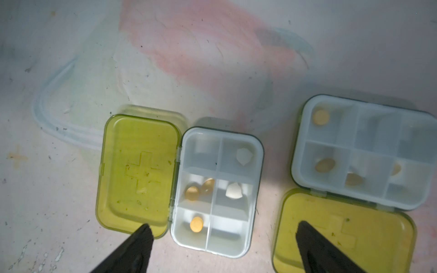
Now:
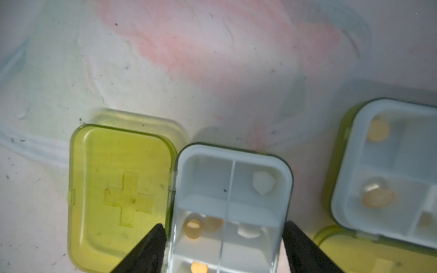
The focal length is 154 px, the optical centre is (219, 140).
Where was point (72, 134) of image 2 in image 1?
[106, 122]
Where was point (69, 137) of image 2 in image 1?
[102, 125]
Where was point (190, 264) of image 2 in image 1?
[189, 223]
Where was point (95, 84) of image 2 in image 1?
[123, 87]
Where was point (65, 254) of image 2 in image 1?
[90, 219]
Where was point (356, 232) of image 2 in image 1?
[310, 190]
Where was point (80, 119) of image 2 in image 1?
[110, 112]
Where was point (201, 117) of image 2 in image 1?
[199, 110]
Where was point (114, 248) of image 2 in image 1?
[129, 213]
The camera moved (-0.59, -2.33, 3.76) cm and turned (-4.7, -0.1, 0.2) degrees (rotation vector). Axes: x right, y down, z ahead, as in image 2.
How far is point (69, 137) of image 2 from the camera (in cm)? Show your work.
Match in image 1: (102, 125)
Lens distortion: small
Corrected for the turn = (102, 125) rotated by (4.7, 0.1, -0.2) degrees = (101, 113)
Parallax in x = 101 - 69 = 32 px
Pixels from centre = 101 - 219 = -118 px
Depth = (focal length * move right - pixels from centre * move ahead) / parallax = (154 * (-0.59) - (-118) * 3.76) / 32 = (-90.86 - (-443.68)) / 32 = 352.82 / 32 = 11.0 cm
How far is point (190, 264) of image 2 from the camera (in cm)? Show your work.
Match in image 1: (189, 223)
Lens distortion: small, but non-square pixels can throw off triangulation
Depth by eye: about 10.4 cm
